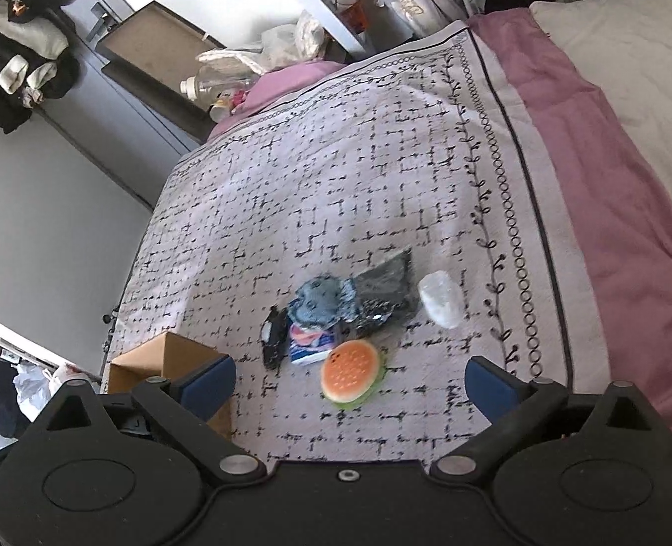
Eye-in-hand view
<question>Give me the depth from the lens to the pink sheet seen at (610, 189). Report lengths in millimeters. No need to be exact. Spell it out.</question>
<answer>two hundred sixty-eight millimetres</answer>
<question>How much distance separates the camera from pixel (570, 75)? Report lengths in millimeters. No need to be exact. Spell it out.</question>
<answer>three hundred forty-one millimetres</answer>
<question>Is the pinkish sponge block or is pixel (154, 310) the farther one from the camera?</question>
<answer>not in frame</answer>
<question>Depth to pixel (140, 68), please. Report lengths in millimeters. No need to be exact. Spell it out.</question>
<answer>seven hundred ninety-seven millimetres</answer>
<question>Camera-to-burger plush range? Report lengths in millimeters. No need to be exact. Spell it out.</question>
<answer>three hundred ten millimetres</answer>
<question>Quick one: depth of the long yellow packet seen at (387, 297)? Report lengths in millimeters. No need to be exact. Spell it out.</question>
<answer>not in frame</answer>
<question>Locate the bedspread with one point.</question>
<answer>(338, 179)</answer>
